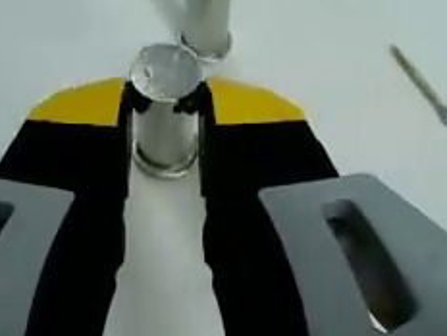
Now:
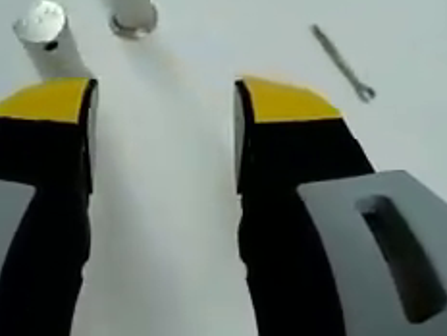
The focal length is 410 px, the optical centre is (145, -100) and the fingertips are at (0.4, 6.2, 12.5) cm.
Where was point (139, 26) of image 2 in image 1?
[210, 51]
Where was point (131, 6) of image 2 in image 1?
[206, 27]
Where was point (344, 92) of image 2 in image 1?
[424, 116]
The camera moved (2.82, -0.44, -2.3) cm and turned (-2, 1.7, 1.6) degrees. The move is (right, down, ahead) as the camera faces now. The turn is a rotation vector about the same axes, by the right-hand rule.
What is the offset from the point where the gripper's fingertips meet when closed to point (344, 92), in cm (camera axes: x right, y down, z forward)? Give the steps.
Same point in image 1: (424, 116)
Lens distortion: too large to triangulate
Depth ≈ 16.6 cm
Right of the camera ≈ 9.6 cm
Down from the camera ≈ 9.3 cm
Offset = (right, down, depth) - fingertips = (9.6, 9.3, 16.6) - (0.4, 6.2, 12.5) = (9.2, 3.1, 4.1) cm
Between the fingers? no
